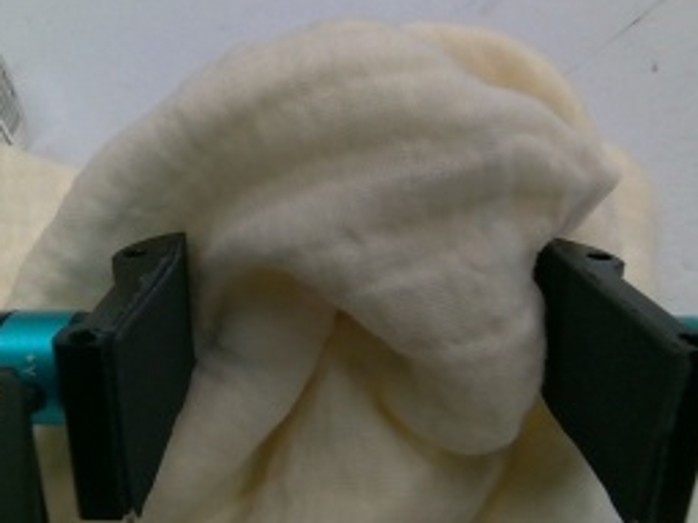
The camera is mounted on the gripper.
point (526,357) camera distance:
9.4 cm
cloth in frame:
yes
